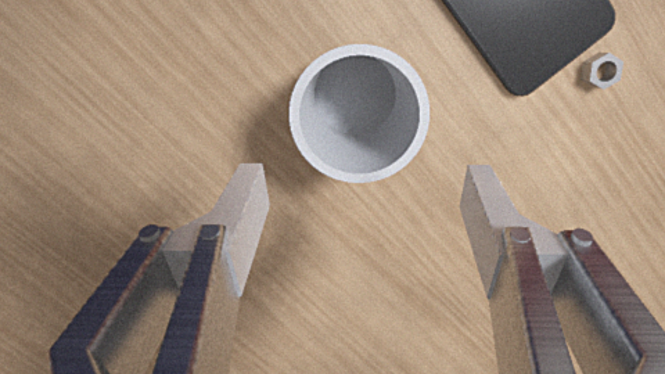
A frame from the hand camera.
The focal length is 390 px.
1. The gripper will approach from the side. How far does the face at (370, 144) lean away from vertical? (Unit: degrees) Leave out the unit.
1
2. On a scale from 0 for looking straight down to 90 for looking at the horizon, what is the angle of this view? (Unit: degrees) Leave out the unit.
21
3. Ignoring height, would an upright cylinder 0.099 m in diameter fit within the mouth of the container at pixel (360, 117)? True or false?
False
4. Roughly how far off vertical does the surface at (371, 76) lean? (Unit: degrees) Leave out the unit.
90
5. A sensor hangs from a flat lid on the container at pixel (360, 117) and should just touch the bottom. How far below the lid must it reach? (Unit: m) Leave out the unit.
0.073
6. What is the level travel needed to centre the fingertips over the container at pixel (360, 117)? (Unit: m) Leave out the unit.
0.013
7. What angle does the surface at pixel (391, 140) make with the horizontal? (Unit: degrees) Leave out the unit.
89
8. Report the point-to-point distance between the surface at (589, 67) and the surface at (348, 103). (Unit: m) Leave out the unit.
0.150
